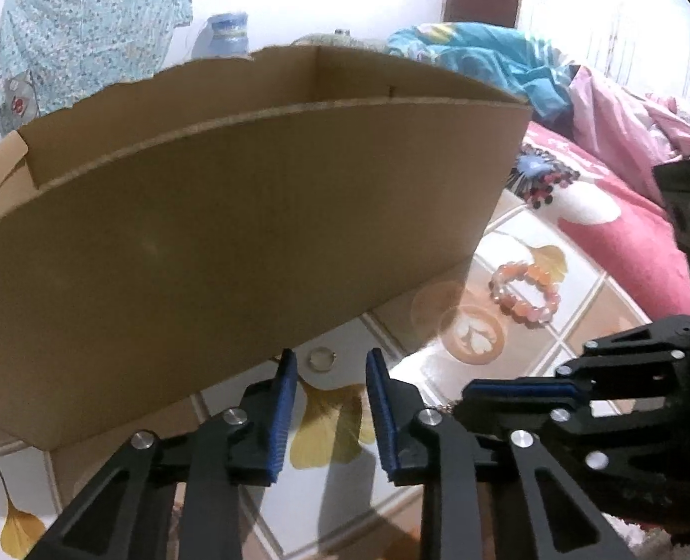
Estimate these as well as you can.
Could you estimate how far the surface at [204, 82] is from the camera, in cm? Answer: 20.6 centimeters
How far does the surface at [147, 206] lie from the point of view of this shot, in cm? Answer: 5.7 centimeters
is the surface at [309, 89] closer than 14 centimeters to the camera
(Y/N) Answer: N
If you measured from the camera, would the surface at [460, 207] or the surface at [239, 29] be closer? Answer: the surface at [460, 207]
